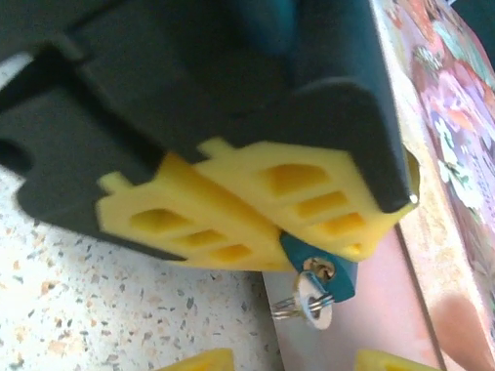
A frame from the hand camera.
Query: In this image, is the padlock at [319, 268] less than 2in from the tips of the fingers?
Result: Yes
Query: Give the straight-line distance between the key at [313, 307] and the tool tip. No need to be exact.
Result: 0.02m
